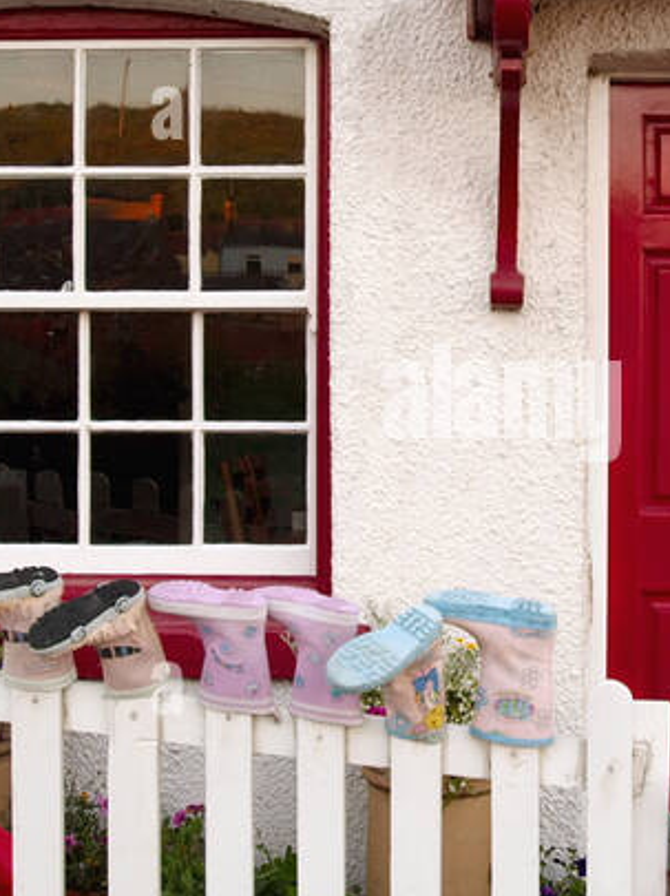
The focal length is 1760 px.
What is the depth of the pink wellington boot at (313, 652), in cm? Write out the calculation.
Edges: (312, 589), (312, 720)
True size ≈ 23.0 cm
Size in the image = 720 − 589 = 131 px
Distance from the camera = focal length × true size ÷ size in the image = 1760 × 23.0 ÷ 131 = 309.0 cm
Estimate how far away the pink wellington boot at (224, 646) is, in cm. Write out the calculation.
Edges: (208, 584), (208, 705)
True size ≈ 21.3 cm
Size in the image = 705 − 584 = 121 px
Distance from the camera = focal length × true size ÷ size in the image = 1760 × 21.3 ÷ 121 = 309.8 cm
